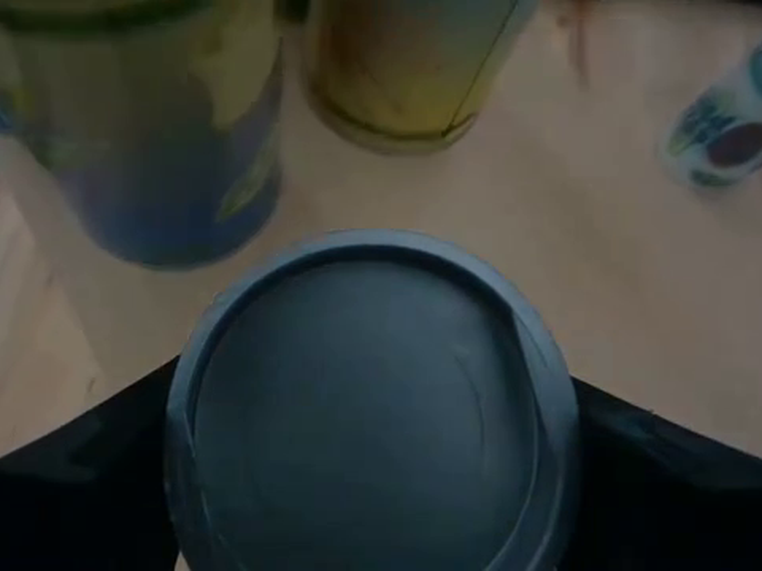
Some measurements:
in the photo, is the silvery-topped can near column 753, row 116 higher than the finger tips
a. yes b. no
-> a. yes
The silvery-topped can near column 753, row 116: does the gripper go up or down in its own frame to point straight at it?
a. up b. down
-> a. up
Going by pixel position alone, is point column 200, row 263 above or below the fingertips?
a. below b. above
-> b. above
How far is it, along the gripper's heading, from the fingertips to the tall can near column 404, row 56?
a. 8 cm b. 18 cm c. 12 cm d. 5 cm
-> d. 5 cm
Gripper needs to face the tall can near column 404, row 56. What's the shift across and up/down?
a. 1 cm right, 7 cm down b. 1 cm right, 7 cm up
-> b. 1 cm right, 7 cm up
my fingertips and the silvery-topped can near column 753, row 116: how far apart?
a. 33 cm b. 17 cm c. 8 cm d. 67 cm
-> a. 33 cm
